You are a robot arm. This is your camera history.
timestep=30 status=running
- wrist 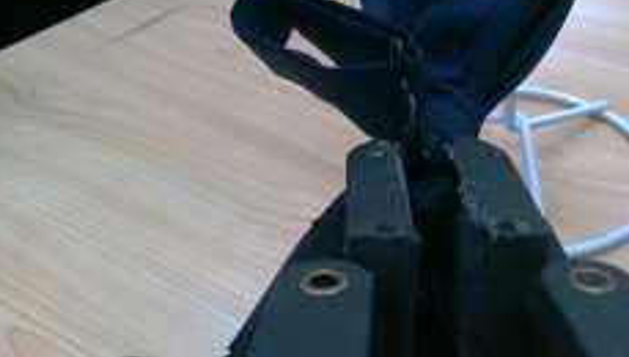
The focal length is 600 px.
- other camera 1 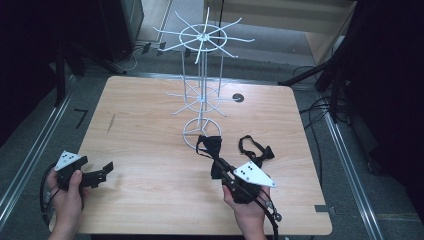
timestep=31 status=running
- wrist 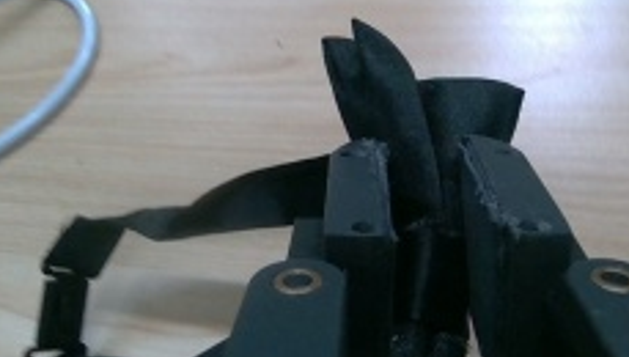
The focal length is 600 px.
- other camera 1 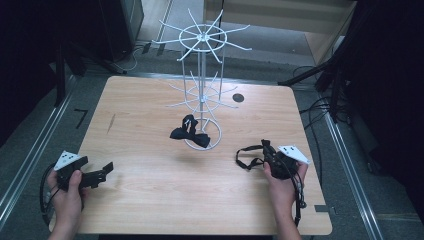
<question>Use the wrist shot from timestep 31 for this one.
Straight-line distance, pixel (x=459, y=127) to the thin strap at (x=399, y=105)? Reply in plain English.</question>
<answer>Taking depth into account, pixel (x=459, y=127) and the thin strap at (x=399, y=105) are 0.5 in apart.</answer>
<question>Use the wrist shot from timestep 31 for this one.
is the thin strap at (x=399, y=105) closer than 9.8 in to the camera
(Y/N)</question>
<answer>Y</answer>
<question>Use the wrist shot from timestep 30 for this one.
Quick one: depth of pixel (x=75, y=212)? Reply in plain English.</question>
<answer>Pixel (x=75, y=212) is at a depth of 12.6 in.</answer>
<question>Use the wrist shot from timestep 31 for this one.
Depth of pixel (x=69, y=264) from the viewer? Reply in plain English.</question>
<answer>Pixel (x=69, y=264) appears at a camera distance of 6.9 in.</answer>
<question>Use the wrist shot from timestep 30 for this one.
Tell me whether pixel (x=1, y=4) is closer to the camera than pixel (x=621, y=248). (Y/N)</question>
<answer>N</answer>
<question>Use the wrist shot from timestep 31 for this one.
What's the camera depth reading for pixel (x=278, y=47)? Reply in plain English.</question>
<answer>The distance between the camera and pixel (x=278, y=47) comes out to 9.3 in.</answer>
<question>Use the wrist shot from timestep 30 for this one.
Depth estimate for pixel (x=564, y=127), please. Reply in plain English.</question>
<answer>Looking through the camera, pixel (x=564, y=127) is about 12.6 in away.</answer>
